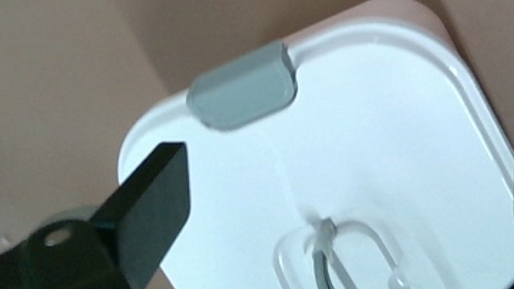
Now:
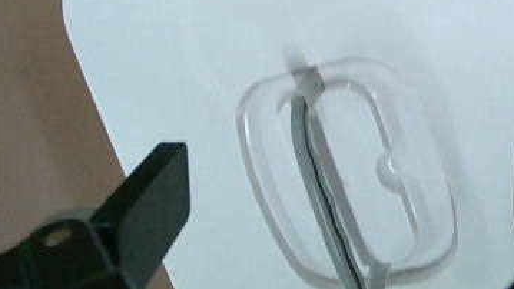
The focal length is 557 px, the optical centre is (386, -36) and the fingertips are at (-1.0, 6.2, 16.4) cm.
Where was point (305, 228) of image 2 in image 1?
out of view
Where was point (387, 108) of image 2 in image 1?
[389, 238]
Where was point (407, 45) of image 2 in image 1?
[395, 193]
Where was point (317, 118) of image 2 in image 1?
[335, 253]
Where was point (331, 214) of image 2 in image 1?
out of view
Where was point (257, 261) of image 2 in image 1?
out of view
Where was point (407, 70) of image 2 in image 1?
[398, 211]
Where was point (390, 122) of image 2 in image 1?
[393, 247]
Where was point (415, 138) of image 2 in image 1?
[415, 256]
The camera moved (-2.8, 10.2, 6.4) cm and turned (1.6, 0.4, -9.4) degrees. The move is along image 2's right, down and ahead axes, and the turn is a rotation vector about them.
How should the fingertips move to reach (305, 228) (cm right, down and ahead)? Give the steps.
Same point in image 1: out of view, so can't triangulate
Depth by eye ≈ 27.5 cm
Right of the camera = (x - centre x) * depth / focal length = (305 - 386) * 27.5 / 557 = -4.0 cm
Down from the camera = (y - centre y) * depth / focal length = (228 - (-36)) * 27.5 / 557 = 13.0 cm
From the fingertips = (right, down, depth) - fingertips = (-4.0, 13.0, 27.5) - (-1.0, 6.2, 16.4) = (-3.0, 6.8, 11.1) cm
Is that point where the fingertips would close? no
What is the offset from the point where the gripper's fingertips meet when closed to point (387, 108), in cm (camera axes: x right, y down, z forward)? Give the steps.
Same point in image 1: (389, 238)
Lens distortion: small
Without the rotation = (389, 238) rotated by (-1.6, -0.4, 9.4) degrees = (338, 254)
Parallax in y = 254 - 108 = 146 px
Pixels from centre = 254 - (-36) = 290 px
Depth = (focal length * move down - pixels from centre * move ahead) / parallax = (557 * 10.2 - 290 * 6.4) / 146 = (5681.4 - 1856) / 146 = 3825.4 / 146 = 26.2 cm
Right of the camera = (x - centre x) * depth / focal length = (387 - 386) * 26.2 / 557 = 0.0 cm
Down from the camera = (y - centre y) * depth / focal length = (108 - (-36)) * 26.2 / 557 = 6.8 cm
From the fingertips = (right, down, depth) - fingertips = (0.0, 6.8, 26.2) - (-1.0, 6.2, 16.4) = (1.0, 0.6, 9.8) cm
Is that point where the fingertips would close? no
